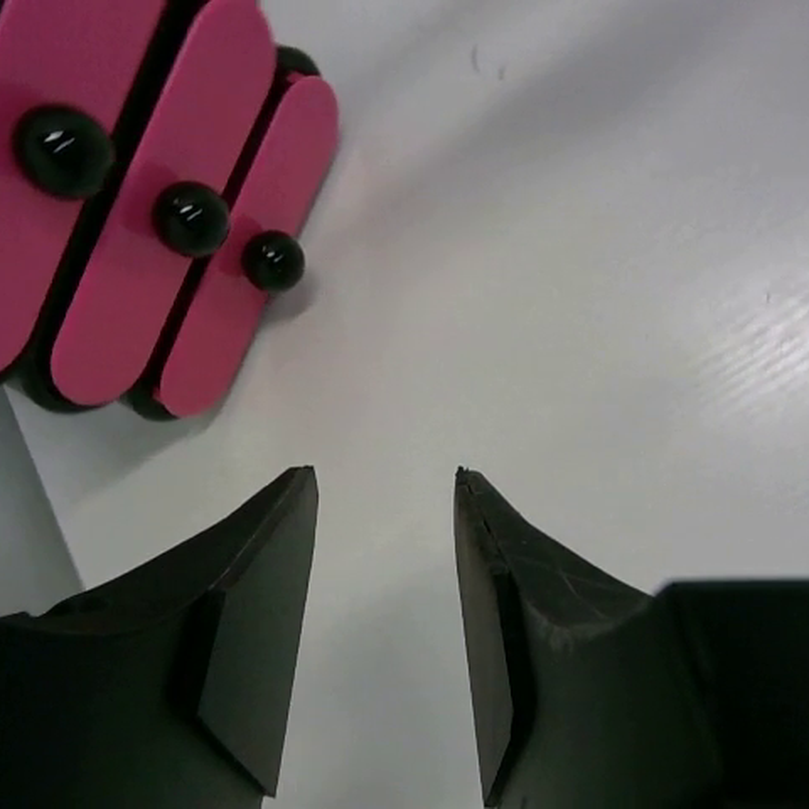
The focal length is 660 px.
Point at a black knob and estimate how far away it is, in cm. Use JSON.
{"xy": [63, 150], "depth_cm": 20.7}
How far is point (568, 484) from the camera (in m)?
0.301
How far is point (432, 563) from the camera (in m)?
0.319
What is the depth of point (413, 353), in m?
0.332
